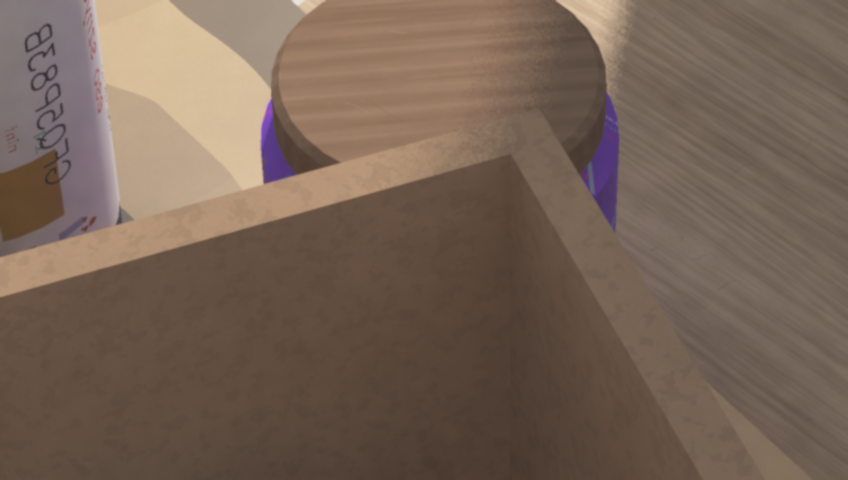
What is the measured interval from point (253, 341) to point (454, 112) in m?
0.09

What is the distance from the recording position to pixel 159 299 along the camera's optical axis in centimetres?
62.4

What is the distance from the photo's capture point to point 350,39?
0.73 m

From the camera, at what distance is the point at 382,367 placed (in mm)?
665

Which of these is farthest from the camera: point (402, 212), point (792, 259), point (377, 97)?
point (792, 259)

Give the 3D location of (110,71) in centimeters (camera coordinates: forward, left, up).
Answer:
(90.8, 9.6, 5.2)

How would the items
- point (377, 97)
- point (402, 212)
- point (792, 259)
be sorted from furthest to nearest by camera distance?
point (792, 259), point (377, 97), point (402, 212)

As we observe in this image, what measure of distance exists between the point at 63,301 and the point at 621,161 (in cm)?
29.7

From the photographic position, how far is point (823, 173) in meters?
0.87

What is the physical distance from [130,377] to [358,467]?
0.237ft

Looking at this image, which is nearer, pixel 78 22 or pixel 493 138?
pixel 493 138

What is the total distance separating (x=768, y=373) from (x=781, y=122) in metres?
0.10

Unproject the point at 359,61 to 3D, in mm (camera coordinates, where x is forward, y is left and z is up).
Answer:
(721, 16, 43)

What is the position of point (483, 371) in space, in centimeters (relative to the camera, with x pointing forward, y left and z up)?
(67.9, -1.4, -3.0)

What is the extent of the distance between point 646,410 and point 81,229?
0.778 ft

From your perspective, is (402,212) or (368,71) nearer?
(402,212)

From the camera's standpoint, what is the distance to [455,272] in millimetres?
653

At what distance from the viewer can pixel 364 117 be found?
2.318ft

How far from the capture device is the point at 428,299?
0.66 metres

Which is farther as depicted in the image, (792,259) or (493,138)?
(792,259)

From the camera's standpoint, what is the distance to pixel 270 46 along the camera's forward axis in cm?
91.5

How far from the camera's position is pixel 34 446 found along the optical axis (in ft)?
2.10

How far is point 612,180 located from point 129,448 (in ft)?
0.48
